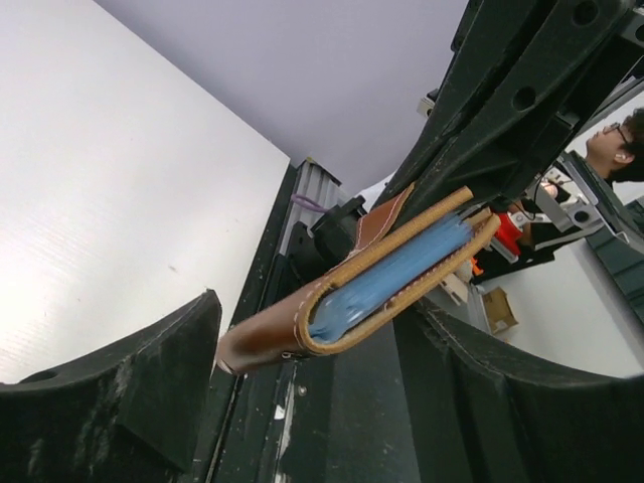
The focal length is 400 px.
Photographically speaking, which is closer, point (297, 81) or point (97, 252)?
point (97, 252)

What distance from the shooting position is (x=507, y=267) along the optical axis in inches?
62.89

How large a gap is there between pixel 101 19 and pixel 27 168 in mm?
360

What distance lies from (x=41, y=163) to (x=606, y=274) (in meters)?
2.86

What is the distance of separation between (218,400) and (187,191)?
0.28 meters

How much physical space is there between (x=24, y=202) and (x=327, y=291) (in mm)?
388

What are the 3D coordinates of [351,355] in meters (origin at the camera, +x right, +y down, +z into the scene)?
(0.039, 0.157, 0.565)

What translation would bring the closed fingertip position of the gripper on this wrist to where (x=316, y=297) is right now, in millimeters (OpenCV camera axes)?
(4, -3, -31)

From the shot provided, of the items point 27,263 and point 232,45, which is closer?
point 27,263

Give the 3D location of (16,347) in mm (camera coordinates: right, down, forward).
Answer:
(-241, 79, 305)

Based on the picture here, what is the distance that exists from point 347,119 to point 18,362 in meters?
0.62

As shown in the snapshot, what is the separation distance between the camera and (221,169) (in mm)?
609

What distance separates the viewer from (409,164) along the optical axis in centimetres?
17.2

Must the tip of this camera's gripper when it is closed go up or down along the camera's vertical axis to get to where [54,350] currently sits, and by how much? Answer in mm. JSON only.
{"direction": "down", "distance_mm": 67}

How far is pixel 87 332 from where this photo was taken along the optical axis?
1.135 ft

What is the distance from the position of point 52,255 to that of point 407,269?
36.8cm

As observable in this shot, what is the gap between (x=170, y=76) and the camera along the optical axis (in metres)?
0.66

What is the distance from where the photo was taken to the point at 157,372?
0.292 ft

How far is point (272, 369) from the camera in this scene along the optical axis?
0.46 m

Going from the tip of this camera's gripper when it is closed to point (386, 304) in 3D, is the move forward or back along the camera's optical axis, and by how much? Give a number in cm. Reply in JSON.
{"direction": "back", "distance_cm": 2.7}

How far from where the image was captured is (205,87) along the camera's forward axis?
28.62 inches

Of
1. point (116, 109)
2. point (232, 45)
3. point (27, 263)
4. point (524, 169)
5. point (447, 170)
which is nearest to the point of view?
point (447, 170)

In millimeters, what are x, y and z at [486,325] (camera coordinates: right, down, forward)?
(392, 191, 949)

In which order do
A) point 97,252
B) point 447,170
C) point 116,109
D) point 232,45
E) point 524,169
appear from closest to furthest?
point 447,170
point 524,169
point 97,252
point 116,109
point 232,45

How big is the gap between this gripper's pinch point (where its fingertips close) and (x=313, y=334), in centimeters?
3.5

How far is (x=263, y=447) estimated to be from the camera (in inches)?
15.68

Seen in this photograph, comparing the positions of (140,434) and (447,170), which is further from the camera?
(447,170)
